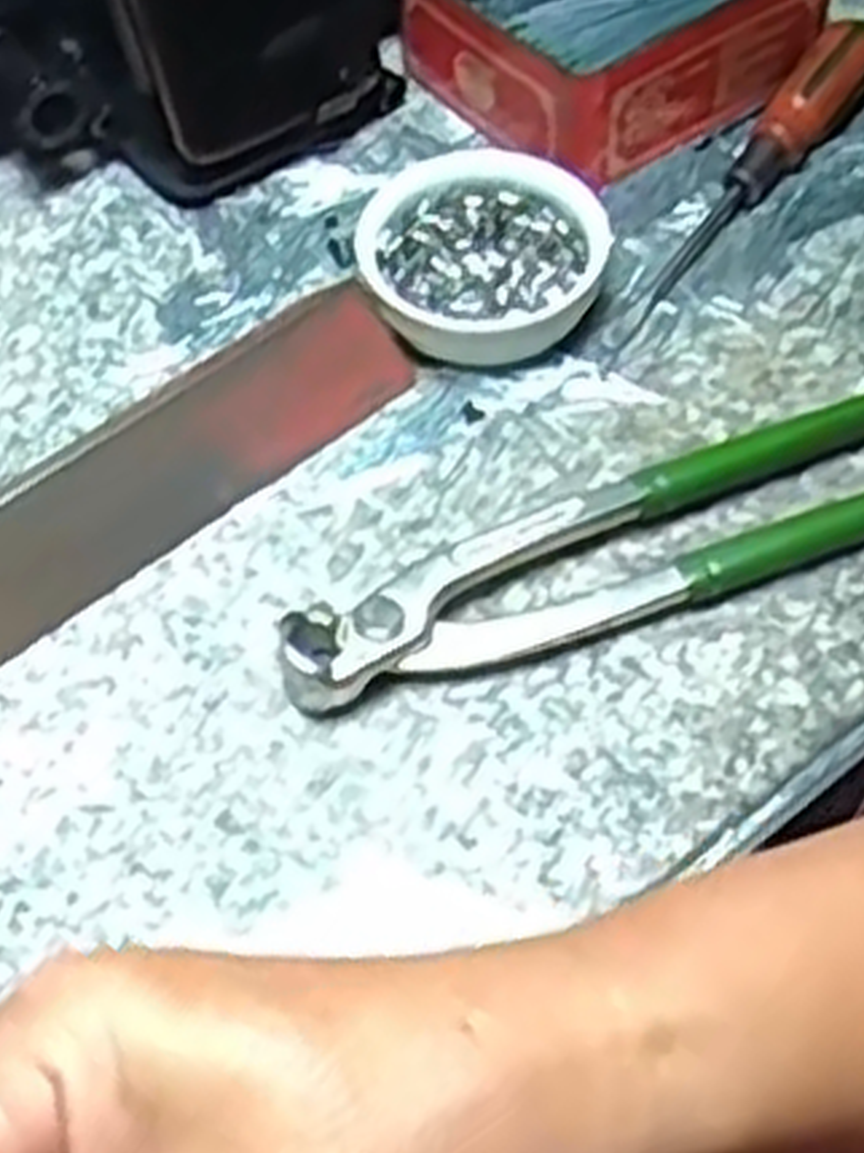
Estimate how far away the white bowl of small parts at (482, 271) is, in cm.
48.7
